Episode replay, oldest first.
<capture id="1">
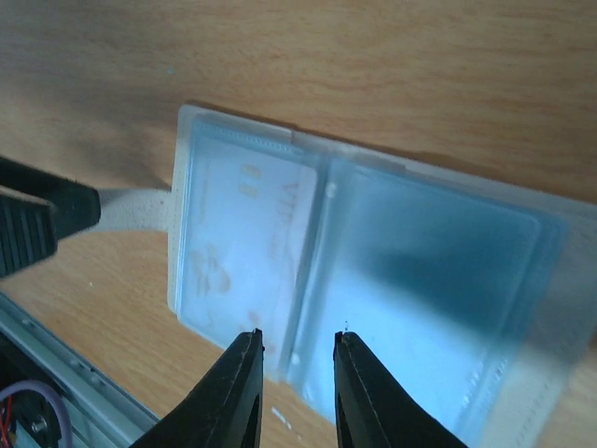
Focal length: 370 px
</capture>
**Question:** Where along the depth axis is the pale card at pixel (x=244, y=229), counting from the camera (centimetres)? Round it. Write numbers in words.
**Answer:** Fourteen centimetres

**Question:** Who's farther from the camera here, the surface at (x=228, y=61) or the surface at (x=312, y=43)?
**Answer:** The surface at (x=228, y=61)

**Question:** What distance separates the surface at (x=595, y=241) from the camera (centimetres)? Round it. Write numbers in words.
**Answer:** Nine centimetres

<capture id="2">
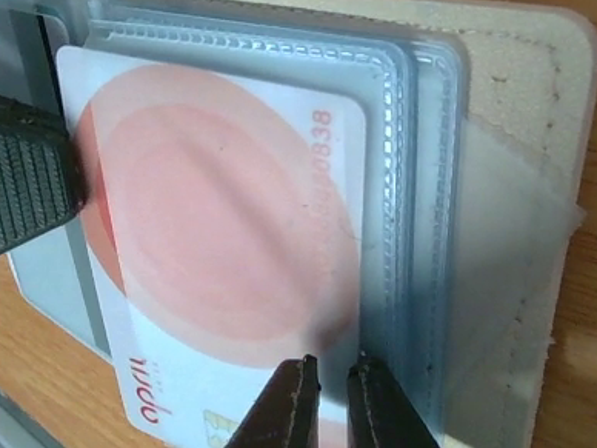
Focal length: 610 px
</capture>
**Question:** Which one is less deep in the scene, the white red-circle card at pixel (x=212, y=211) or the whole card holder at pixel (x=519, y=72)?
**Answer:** The whole card holder

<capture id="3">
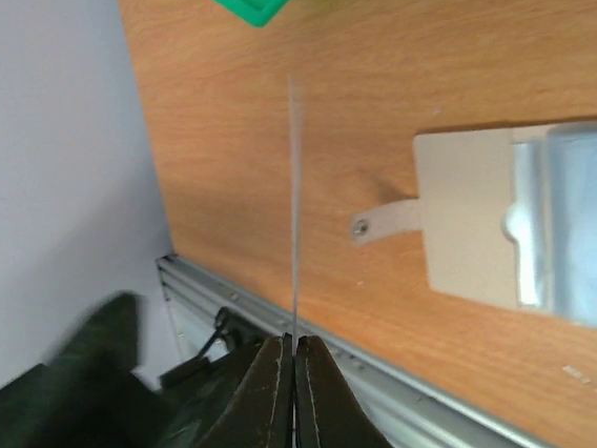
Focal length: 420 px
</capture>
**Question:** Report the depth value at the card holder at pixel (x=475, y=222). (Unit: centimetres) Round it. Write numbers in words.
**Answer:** Twenty-four centimetres

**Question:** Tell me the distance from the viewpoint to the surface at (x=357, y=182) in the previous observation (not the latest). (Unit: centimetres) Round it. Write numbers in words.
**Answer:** Eight centimetres

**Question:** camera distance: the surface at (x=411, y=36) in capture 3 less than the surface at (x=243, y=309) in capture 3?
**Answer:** Yes

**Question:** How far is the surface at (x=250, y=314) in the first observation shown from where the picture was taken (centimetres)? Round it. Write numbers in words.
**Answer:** Fifteen centimetres

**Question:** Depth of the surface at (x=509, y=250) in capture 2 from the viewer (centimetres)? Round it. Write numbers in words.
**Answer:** Seven centimetres

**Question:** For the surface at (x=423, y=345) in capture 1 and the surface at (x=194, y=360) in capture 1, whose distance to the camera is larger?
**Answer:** The surface at (x=194, y=360) in capture 1

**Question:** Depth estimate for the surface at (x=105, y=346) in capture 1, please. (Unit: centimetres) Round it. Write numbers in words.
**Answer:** Twenty-five centimetres

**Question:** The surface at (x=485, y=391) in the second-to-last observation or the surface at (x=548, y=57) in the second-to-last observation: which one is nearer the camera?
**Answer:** The surface at (x=548, y=57) in the second-to-last observation

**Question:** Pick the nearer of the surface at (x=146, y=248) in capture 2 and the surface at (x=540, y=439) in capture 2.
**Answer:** The surface at (x=540, y=439) in capture 2

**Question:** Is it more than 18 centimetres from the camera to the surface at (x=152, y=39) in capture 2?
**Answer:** No

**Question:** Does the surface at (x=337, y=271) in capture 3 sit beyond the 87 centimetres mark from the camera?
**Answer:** No

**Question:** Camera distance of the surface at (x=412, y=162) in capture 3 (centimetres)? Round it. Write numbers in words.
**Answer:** Twenty-six centimetres

